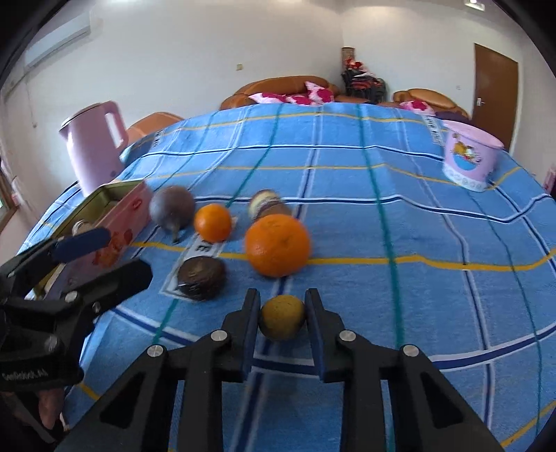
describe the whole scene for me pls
A black gripper is reaching over a table covered with a blue striped cloth, with a small round yellowish item between its fingers. Several round fruit-like items, a box, a pink pitcher and a light pink container are on the table. Brown seats and a brown door are visible in the background.

I need to know: is the spot at (264, 326) nearer the camera than the spot at (366, 190) is? Return a boolean.
true

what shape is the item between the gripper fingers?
It's roughly round.

Estimate depth: the big orange at (277, 245).
13.4 centimetres

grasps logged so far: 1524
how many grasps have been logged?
1524 grasps have been logged so far.

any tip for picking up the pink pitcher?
Grip it by the handle, keep it upright.

